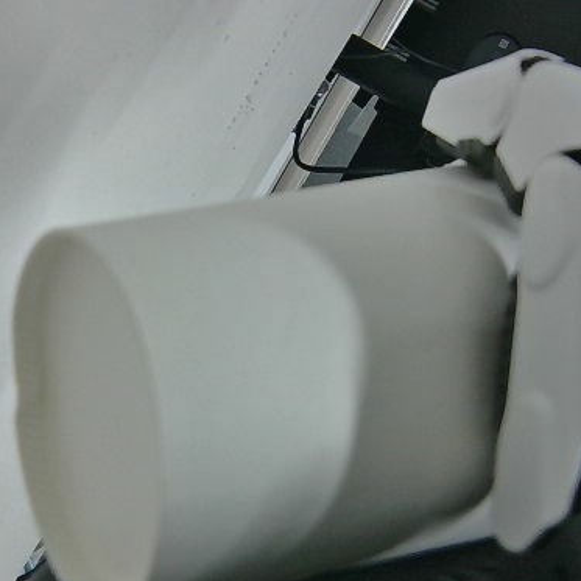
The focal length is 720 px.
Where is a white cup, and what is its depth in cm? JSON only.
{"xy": [259, 391], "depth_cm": 9.4}
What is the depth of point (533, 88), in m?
0.10
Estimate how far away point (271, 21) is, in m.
0.32
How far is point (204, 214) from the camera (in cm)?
11.3
